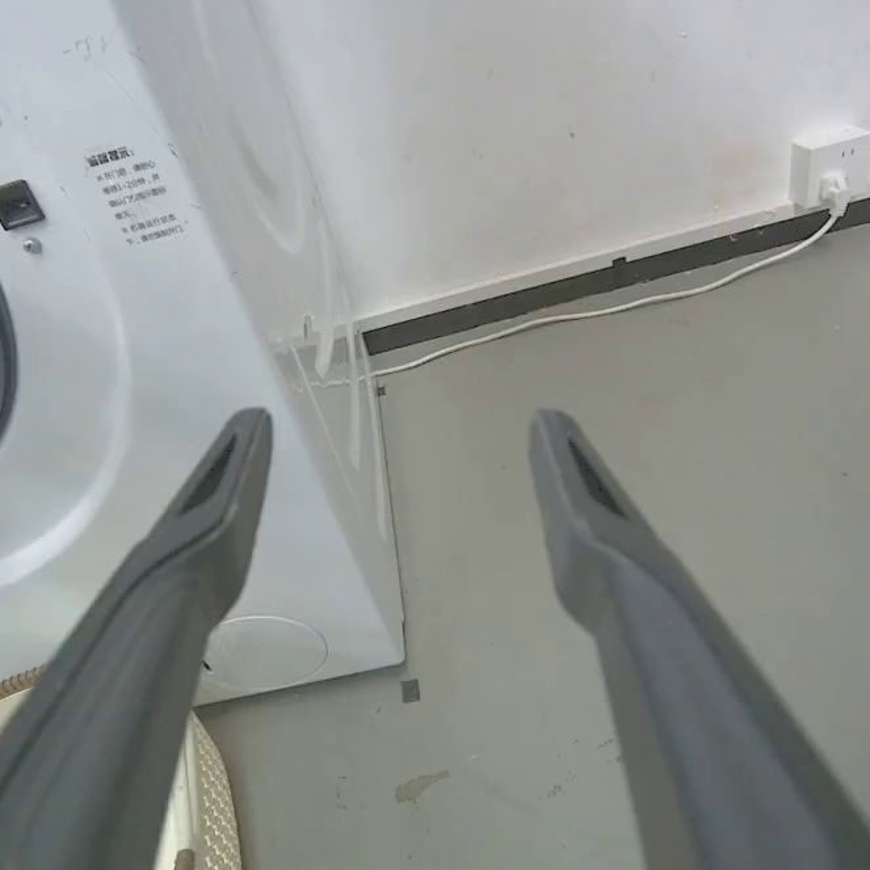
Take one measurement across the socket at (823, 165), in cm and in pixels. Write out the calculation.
True size ≈ 10.6 cm
Endpoints: (791, 165), (869, 165)
Size in the image = 869 - 791 = 78 px
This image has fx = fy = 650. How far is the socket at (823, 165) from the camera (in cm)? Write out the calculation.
Distance from the camera = focal length × true size / size in the image = 650 × 10.6 / 78 = 88.3 cm
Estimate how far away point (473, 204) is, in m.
0.926
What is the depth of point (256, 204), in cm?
45.4
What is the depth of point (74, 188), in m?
0.318
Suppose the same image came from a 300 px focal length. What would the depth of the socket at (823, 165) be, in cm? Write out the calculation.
Distance from the camera = focal length × true size / size in the image = 300 × 10.6 / 78 = 40.8 cm
